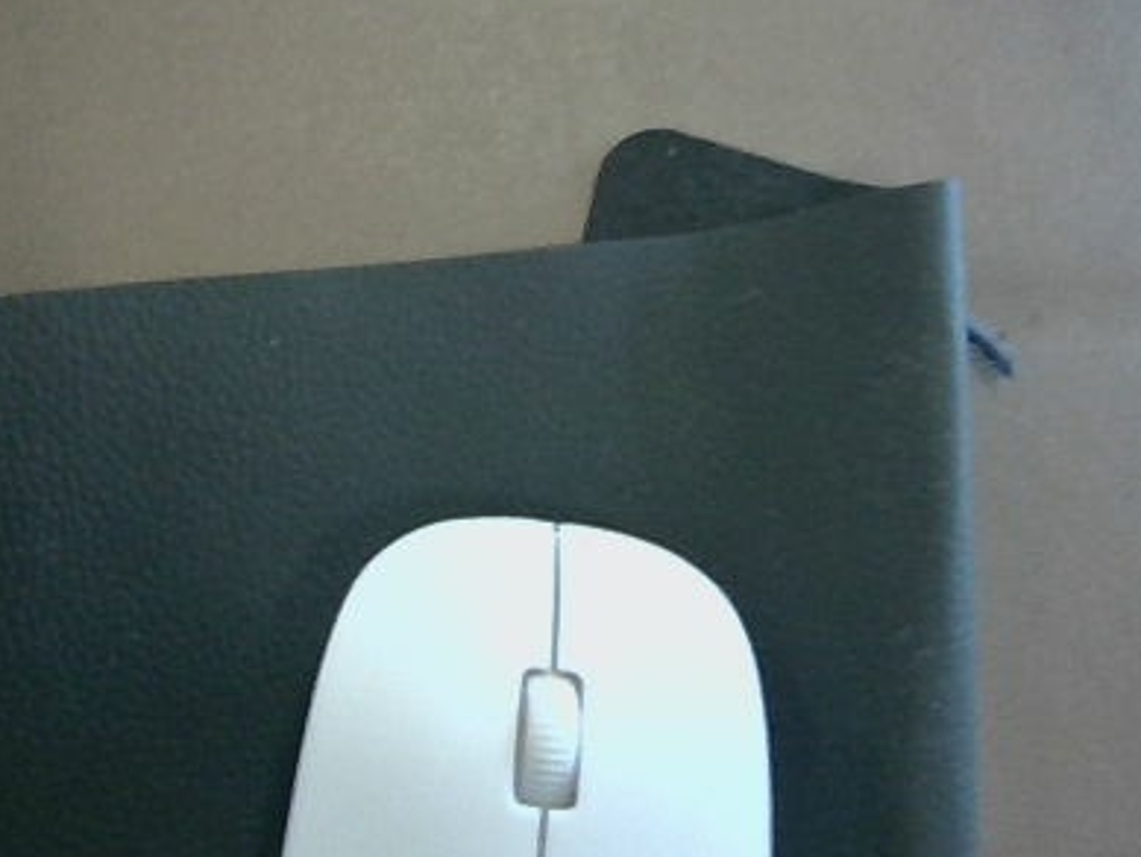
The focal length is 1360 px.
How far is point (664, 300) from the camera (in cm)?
20.0
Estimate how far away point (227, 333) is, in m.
0.19
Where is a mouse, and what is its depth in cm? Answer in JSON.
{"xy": [535, 785], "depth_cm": 15.9}
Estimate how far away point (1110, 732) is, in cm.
20.1
